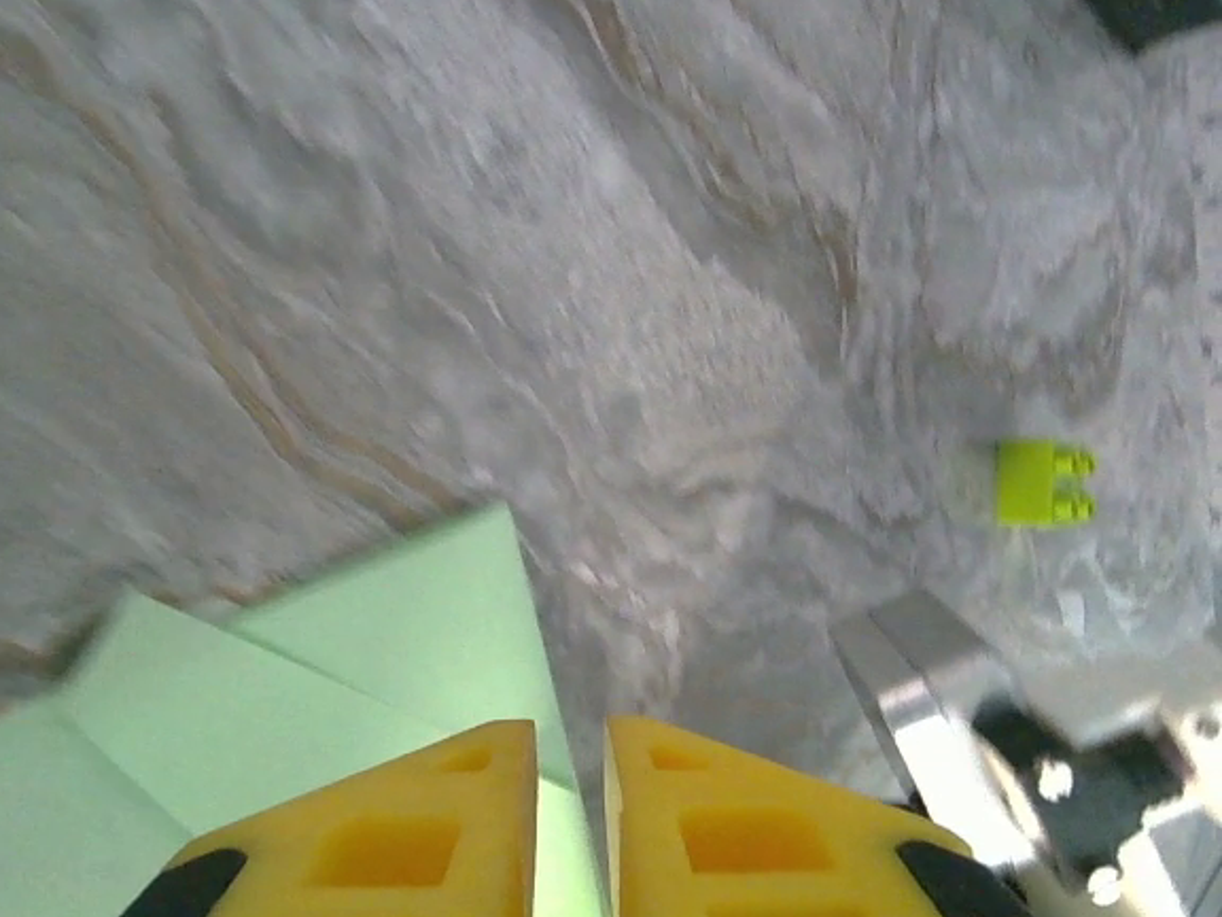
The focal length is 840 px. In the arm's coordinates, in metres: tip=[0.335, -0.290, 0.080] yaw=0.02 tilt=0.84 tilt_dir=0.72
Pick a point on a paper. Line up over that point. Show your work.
Paper: pixel (353, 639)
Going straight down, the gripper lands at: (321, 671)
Error right in the picture ≈ 0.006 m
Error up in the picture ≈ 0.005 m
Picture right, in the arm's axes = (cos(yaw), sin(yaw)) = (cos(0.02), sin(0.02)) = (1.000, 0.020)
Picture up, in the arm's axes = (-sin(yaw), cos(yaw)) = (-0.020, 1.000)
Move = error right * picture right + error up * picture up = 0.006 * (1.000, 0.020) + 0.005 * (-0.020, 1.000) = (0.006, 0.005) m
Goal = tip + move = (0.335, -0.290) + (0.006, 0.005) = (0.341, -0.285) m
Length of the move = sqrt(0.006^2 + 0.005^2) = 0.008 m
Lined up before moving (within 0.02 m)? 0.008 < 0.02, so yes
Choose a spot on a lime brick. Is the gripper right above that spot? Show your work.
Lime brick: pixel (1044, 485)
Going straight down, the gripper lands at: (321, 671)
Error right in the picture ≈ 0.266 m
Error up in the picture ≈ 0.033 m
Picture right, in the arm's axes = (cos(yaw), sin(yaw)) = (cos(0.02), sin(0.02)) = (1.000, 0.020)
Picture up, in the arm's axes = (-sin(yaw), cos(yaw)) = (-0.020, 1.000)
Move = error right * picture right + error up * picture up = 0.266 * (1.000, 0.020) + 0.033 * (-0.020, 1.000) = (0.265, 0.038) m
Goal = tip + move = (0.335, -0.290) + (0.265, 0.038) = (0.600, -0.252) m
Length of the move = sqrt(0.265^2 + 0.038^2) = 0.268 m
Lined up (within 0.02 m)? 0.268 >= 0.02, so no
